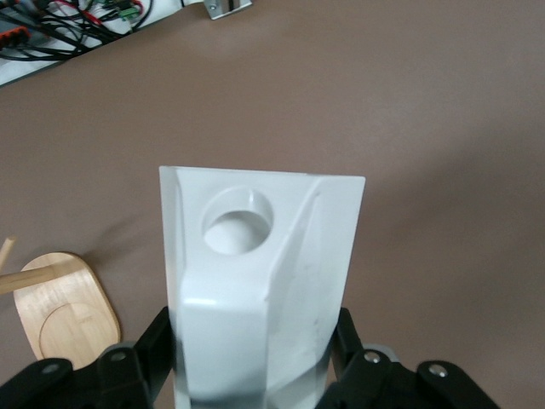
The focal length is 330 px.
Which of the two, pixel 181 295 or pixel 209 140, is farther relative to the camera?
pixel 209 140

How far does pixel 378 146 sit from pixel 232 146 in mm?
270

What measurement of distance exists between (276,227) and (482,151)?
66.1cm

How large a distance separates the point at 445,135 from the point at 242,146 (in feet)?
1.262

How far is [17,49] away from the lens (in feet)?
1.865

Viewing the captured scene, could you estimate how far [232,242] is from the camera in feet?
0.369

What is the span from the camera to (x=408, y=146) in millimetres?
615

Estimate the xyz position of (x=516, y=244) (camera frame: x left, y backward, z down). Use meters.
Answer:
(-0.458, -0.620, 0.068)

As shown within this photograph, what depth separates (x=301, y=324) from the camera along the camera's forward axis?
0.405 feet

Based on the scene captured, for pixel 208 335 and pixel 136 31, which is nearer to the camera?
pixel 208 335

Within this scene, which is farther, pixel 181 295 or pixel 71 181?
pixel 71 181

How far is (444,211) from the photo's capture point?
61.3cm

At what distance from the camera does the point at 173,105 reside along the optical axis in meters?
0.589

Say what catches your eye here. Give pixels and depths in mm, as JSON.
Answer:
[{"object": "white faceted cup", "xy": [260, 289], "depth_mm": 100}, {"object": "brown table", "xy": [426, 129], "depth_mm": 619}]

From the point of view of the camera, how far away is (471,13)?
63.8cm

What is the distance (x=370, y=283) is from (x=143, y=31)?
613 mm

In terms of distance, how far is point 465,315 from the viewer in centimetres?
60.6

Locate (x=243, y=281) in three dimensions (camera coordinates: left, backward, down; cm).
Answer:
(1.0, -10.1, 2.2)
